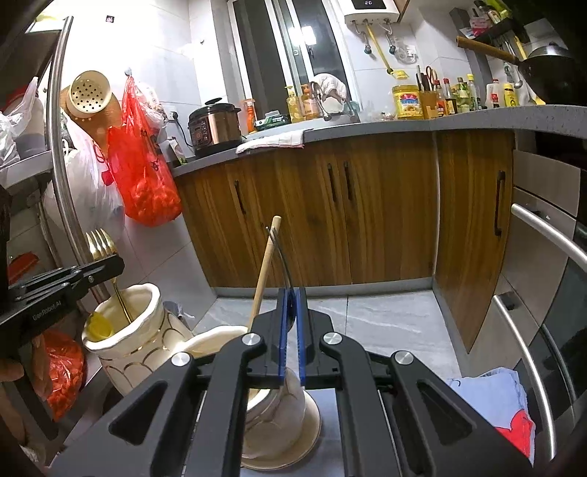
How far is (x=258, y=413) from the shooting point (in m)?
0.096

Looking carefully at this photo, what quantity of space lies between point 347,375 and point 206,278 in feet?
4.215

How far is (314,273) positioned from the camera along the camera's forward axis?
1051mm

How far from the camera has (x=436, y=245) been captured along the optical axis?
2.777 ft

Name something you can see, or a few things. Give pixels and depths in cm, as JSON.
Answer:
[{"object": "cream gold-lined ceramic holder", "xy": [121, 338], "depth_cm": 10.3}]

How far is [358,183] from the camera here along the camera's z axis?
2.716 feet

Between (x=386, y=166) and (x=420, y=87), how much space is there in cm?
65.6

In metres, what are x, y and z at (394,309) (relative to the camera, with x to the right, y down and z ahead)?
(0.479, 0.316, 0.931)

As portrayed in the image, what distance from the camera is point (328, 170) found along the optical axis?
2.739 ft

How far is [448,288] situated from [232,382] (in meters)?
0.940

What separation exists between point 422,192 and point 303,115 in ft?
2.962

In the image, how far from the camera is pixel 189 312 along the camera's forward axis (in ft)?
3.472

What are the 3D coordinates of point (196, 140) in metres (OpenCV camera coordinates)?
(-0.465, -0.494, 0.967)

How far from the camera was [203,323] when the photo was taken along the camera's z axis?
1.109 m

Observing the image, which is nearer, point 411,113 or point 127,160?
point 127,160

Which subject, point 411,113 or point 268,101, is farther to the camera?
point 268,101

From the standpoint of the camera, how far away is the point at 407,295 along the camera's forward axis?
985 millimetres

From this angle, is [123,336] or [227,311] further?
[227,311]
